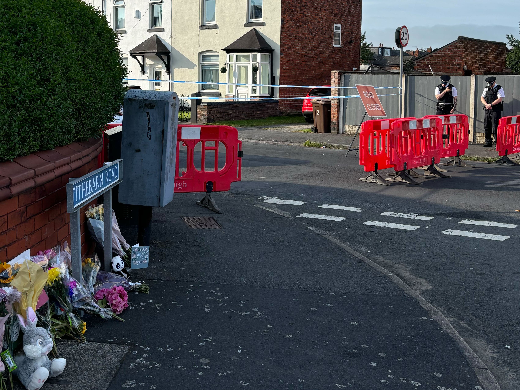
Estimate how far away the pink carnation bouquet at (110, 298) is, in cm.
503.1
